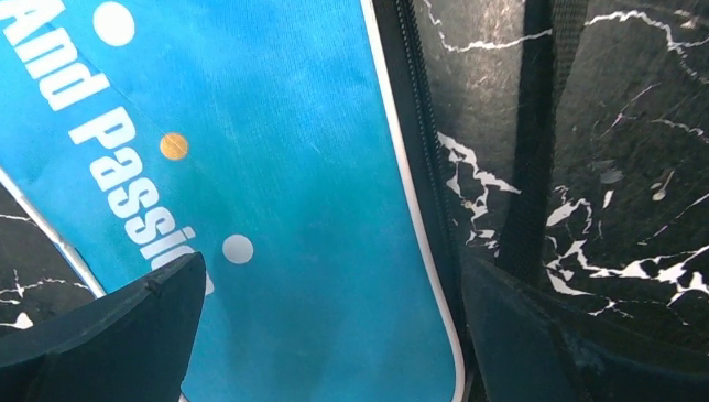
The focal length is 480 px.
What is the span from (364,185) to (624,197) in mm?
90

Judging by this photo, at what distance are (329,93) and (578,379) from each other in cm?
9.6

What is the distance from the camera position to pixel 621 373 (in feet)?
0.223

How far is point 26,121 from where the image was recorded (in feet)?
0.457

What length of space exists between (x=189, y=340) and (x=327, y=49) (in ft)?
0.301

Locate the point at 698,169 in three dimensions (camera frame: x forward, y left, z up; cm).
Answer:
(16.1, -11.4, 1.1)

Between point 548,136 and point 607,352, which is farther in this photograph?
point 548,136

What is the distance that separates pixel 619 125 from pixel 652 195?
0.029 m

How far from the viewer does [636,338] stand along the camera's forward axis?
0.290 ft

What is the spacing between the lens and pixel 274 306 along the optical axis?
16.1cm

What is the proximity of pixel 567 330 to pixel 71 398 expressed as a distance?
3.42 inches

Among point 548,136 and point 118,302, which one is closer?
point 118,302

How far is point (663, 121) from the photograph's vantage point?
0.510 ft

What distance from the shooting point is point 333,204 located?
14.9 cm

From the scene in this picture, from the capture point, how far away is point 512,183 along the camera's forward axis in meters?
0.162

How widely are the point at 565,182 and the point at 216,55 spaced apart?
119 mm

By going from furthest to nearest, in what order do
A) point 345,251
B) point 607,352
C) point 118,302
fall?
point 345,251 → point 118,302 → point 607,352

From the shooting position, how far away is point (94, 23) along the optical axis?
13.3cm

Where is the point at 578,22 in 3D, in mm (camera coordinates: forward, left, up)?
(146, -67, 53)

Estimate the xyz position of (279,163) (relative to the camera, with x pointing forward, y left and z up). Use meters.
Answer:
(0.146, 0.023, 0.011)

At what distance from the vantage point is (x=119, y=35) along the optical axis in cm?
13.5

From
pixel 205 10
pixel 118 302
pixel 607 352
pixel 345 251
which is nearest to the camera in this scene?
pixel 607 352

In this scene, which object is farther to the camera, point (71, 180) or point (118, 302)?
point (71, 180)
